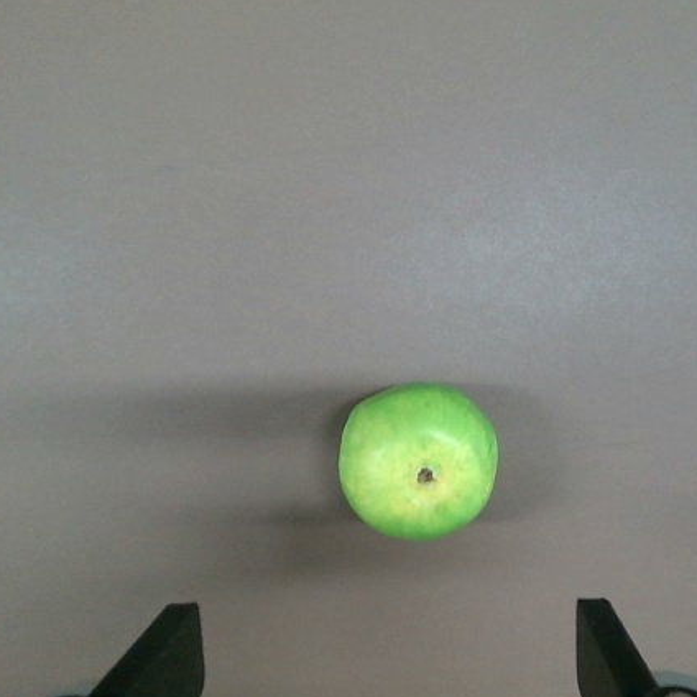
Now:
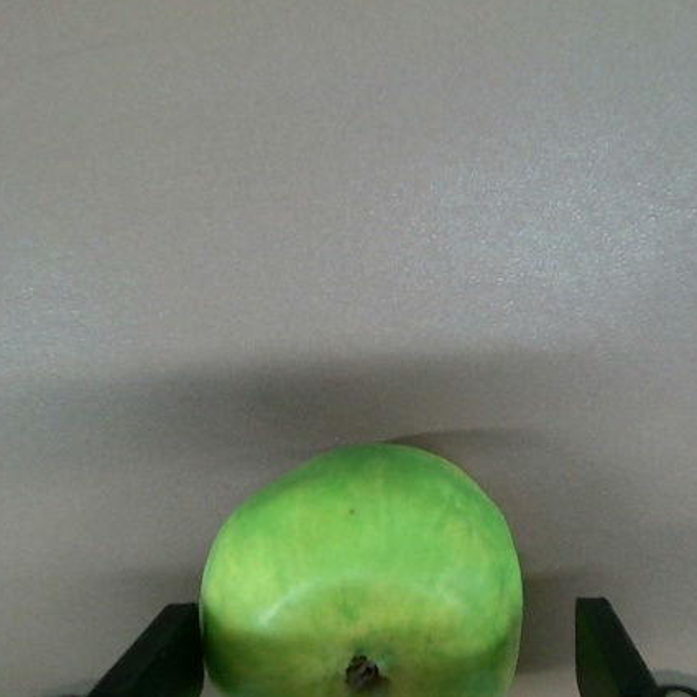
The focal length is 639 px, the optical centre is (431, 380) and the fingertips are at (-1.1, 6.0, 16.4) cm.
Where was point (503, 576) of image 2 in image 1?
[490, 443]
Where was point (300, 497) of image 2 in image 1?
[400, 396]
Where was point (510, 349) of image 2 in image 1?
[500, 341]
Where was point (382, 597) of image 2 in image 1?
[439, 440]
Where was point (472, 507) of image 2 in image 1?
[479, 412]
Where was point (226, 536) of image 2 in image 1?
[360, 413]
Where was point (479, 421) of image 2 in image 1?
[482, 376]
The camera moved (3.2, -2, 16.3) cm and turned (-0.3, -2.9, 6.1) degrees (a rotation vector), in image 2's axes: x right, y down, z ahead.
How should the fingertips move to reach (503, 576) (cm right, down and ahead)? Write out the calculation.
Same point in image 1: (490, 443)
Lens distortion: small
Corrected for the turn = (490, 443) rotated by (0.3, 2.9, -6.1) degrees = (529, 432)
Parallax in y = 432 − 576 = -144 px
Pixels from centre = 432 − 380 = 52 px
Depth = (focal length × move down − pixels from centre × move ahead) ÷ parallax = (639 × (-2) − 52 × 16.3) ÷ (-144) = (-1278 − 847.6) ÷ (-144) = -2125.6 ÷ (-144) = 14.8 cm
Right of the camera = (x − centre x) × depth ÷ focal length = (503 − 431) × 14.8 ÷ 639 = 1.7 cm
Down from the camera = (y − centre y) × depth ÷ focal length = (576 − 380) × 14.8 ÷ 639 = 4.5 cm
Offset = (right, down, depth) − fingertips = (1.7, 4.5, 14.8) − (-1.1, 6.0, 16.4) = (2.8, -1.5, -1.6) cm
Between the fingers? maybe
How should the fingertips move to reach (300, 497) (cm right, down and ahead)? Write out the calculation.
Same point in image 1: (400, 396)
Lens distortion: small
Corrected for the turn = (400, 396) rotated by (0.3, 2.9, -6.1) degrees = (434, 394)
Parallax in x = 434 − 300 = 134 px
Pixels from centre = 434 − 431 = 3 px
Depth = (focal length × move right − pixels from centre × move ahead) ÷ parallax = (639 × 3.2 − 3 × 16.3) ÷ 134 = (2044.8 − 48.9) ÷ 134 = 1995.9 ÷ 134 = 14.9 cm
Right of the camera = (x − centre x) × depth ÷ focal length = (300 − 431) × 14.9 ÷ 639 = -3.1 cm
Down from the camera = (y − centre y) × depth ÷ focal length = (497 − 380) × 14.9 ÷ 639 = 2.7 cm
Offset = (right, down, depth) − fingertips = (-3.1, 2.7, 14.9) − (-1.1, 6.0, 16.4) = (-2.0, -3.3, -1.5) cm
Between the fingers? no
